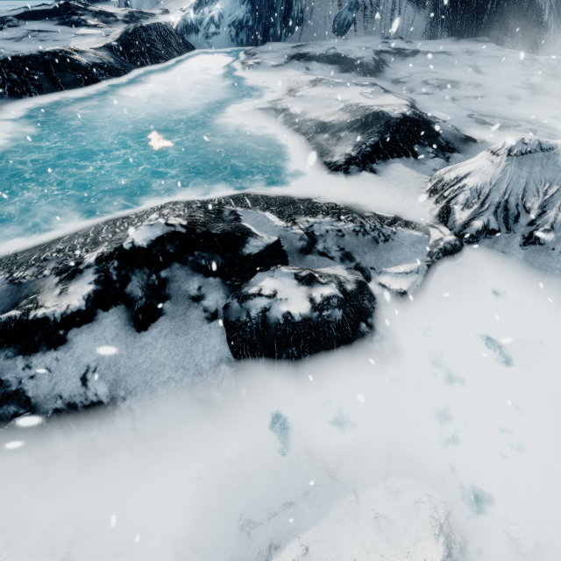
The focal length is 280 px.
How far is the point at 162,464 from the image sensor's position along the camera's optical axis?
9.82 ft

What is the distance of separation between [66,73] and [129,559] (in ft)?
50.3

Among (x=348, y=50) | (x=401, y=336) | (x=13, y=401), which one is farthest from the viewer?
(x=348, y=50)

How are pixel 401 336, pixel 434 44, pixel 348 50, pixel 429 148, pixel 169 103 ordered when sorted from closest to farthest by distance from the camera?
pixel 401 336 < pixel 429 148 < pixel 169 103 < pixel 348 50 < pixel 434 44

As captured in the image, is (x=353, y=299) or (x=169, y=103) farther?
(x=169, y=103)

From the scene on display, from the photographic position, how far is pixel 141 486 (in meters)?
2.89

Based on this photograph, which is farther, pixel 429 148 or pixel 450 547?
pixel 429 148

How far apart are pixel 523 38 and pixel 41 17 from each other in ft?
97.3

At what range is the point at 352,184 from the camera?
655 cm

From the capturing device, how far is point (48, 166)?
7.35 m

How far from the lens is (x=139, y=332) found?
3.44 m

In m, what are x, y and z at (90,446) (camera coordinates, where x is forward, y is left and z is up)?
(3.01, 2.04, -1.78)

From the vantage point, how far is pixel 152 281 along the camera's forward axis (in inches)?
145

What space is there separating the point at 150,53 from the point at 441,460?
18.5m

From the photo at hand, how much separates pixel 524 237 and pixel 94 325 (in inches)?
271

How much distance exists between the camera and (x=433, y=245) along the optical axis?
5.02 metres

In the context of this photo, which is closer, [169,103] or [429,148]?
[429,148]

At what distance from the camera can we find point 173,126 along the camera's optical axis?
920 cm

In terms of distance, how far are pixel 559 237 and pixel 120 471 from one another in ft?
23.9

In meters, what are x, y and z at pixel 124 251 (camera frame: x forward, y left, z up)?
(3.70, 2.06, 0.39)

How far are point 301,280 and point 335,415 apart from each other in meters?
1.78

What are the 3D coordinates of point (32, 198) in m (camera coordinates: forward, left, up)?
(6.36, 5.61, 1.86)

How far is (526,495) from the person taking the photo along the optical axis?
9.40 ft
